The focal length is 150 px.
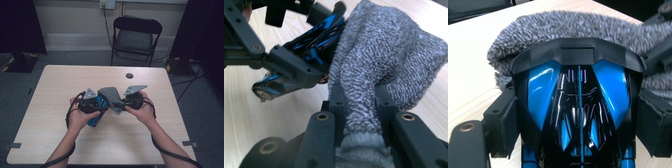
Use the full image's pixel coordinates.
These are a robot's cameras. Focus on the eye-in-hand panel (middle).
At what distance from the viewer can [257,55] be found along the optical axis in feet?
0.335

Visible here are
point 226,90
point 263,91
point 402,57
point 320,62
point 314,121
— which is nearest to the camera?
point 314,121

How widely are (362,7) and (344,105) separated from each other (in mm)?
69

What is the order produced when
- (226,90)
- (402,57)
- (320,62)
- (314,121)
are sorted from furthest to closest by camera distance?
(226,90)
(320,62)
(402,57)
(314,121)

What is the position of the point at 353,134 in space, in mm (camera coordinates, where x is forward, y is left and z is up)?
(69, -8, -23)

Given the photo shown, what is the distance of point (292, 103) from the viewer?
0.804ft

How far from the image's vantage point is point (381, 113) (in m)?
0.074

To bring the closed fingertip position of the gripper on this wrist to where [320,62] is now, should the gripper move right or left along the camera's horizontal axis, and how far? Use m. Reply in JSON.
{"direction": "left", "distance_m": 0.026}

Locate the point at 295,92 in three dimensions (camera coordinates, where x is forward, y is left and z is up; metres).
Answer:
(0.258, 0.068, -0.015)

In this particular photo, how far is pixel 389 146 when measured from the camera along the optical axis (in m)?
0.073

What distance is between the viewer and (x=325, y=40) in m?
0.126

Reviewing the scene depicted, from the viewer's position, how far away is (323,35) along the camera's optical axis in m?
0.129

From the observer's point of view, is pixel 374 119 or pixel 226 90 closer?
pixel 374 119

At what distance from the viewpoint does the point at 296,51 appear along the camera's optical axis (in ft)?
0.477

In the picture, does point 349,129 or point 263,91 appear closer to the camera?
point 349,129

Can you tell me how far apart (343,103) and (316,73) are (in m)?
0.045

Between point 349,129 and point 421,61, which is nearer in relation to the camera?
point 349,129

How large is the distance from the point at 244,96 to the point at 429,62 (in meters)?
0.275

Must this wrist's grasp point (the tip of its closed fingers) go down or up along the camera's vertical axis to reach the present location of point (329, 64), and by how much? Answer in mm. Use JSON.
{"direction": "up", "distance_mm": 23}

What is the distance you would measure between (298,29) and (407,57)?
322 millimetres

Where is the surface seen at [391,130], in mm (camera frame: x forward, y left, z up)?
(71, -27, -22)

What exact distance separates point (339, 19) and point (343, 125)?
9.7 cm

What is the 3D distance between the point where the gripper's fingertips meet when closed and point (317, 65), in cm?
3.7

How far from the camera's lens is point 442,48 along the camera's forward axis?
9.2 centimetres

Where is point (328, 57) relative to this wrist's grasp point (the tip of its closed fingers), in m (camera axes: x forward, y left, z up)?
(0.014, 0.020, 0.029)

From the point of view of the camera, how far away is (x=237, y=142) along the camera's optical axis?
0.216 meters

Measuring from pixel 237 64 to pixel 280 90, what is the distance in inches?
2.40
